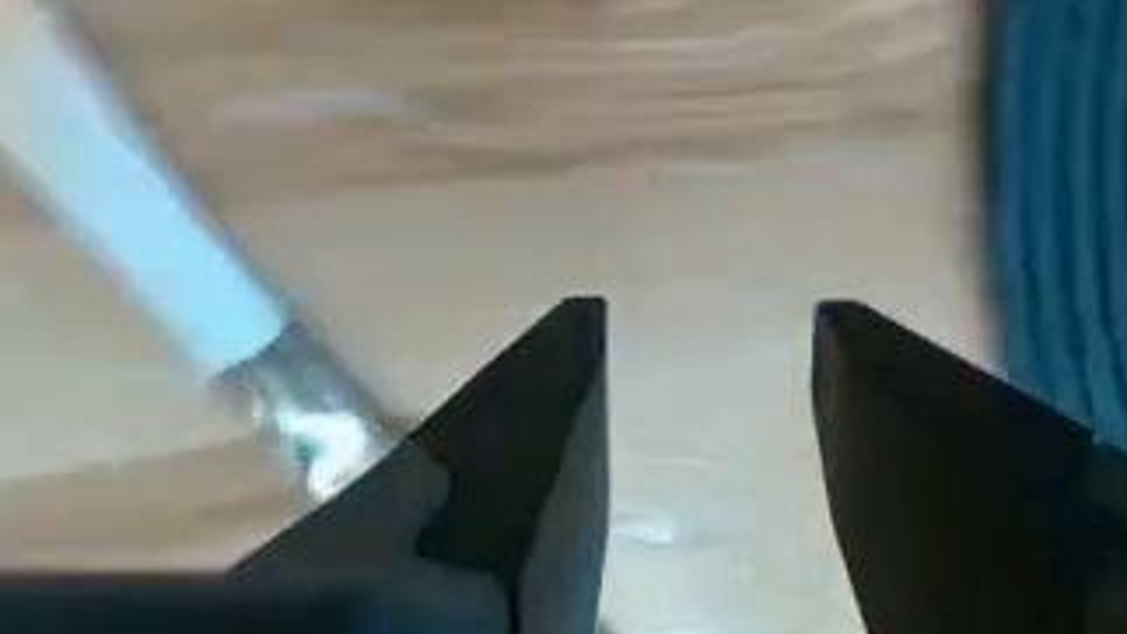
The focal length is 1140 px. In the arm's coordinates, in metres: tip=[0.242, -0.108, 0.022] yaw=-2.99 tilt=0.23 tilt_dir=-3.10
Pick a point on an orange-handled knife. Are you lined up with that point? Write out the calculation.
Orange-handled knife: at (19, 50)
Going straight down, the gripper lands at: (656, 235)
Error right in the image ~ -0.066 m
Error up in the image ~ 0.027 m
Image right, in the arm's axes = (cos(yaw), sin(yaw)) = (cos(-2.99), sin(-2.99)) = (-0.989, -0.151)
Image up, in the arm's axes = (-sin(yaw), cos(yaw)) = (0.151, -0.989)
Move = error right * image right + error up * image up = -0.066 * (-0.989, -0.151) + 0.027 * (0.151, -0.989) = (0.069, -0.017) m
New position = tip + move = (0.242, -0.108) + (0.069, -0.017) = (0.311, -0.125) m
Length of the move = sqrt(0.069**2 + (-0.017)**2) = 0.071 m
Lined up (within 0.02 m)? 0.071 >= 0.02, so no
